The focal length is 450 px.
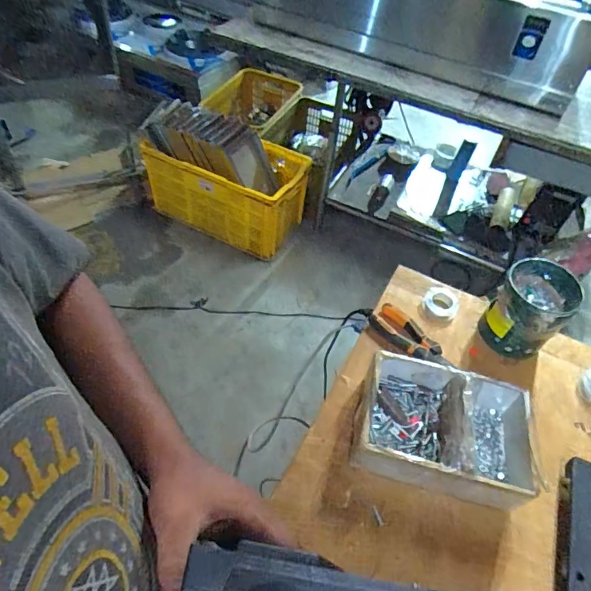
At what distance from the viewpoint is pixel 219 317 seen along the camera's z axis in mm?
1696

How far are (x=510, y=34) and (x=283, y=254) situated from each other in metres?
1.063

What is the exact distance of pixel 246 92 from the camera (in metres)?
2.224

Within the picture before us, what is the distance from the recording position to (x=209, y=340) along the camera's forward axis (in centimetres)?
162.1

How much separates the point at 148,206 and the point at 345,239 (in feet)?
2.888

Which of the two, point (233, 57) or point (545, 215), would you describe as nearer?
point (545, 215)

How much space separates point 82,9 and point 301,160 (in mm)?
1139

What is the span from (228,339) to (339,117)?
3.813 ft

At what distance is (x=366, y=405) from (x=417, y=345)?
174 millimetres

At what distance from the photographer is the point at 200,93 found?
227.6 cm

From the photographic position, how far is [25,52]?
1718 millimetres

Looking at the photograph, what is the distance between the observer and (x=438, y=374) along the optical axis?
2.091ft

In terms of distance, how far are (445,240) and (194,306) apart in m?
1.023

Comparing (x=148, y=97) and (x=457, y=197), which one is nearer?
(x=457, y=197)

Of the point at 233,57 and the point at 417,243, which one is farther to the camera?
the point at 233,57

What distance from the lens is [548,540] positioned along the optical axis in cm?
58.0

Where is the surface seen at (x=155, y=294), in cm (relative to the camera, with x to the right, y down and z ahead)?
(-52.8, -0.5, 168.6)

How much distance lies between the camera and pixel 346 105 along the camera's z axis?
2073 millimetres

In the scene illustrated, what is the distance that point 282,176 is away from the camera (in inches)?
73.05

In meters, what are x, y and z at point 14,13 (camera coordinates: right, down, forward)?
(-1.005, -1.007, 1.601)

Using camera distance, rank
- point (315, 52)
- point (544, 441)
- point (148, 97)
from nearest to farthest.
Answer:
1. point (544, 441)
2. point (315, 52)
3. point (148, 97)

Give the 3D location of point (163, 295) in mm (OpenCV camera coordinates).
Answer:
(-500, 2, 1693)

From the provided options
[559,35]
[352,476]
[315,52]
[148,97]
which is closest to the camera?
[352,476]
